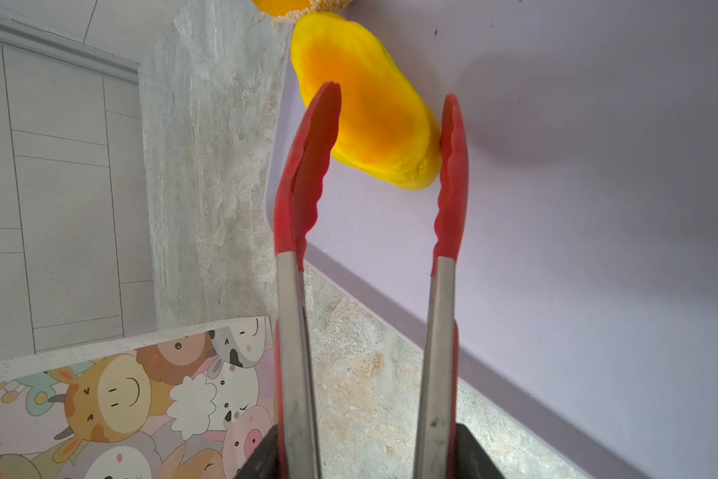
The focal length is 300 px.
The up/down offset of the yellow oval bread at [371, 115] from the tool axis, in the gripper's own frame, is 8.2 cm up.
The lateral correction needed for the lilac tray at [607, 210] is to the right.
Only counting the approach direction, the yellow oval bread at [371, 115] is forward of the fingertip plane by 11.4 cm.
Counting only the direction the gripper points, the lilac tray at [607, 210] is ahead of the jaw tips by 6.6 cm.
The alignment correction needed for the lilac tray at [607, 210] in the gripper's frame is 10.6 cm right and 4.9 cm up.
